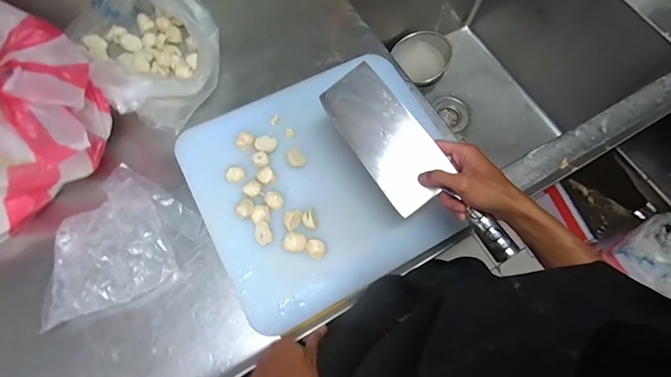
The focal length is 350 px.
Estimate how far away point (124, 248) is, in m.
0.465
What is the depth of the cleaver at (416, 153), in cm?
46.6
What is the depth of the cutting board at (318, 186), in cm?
53.8
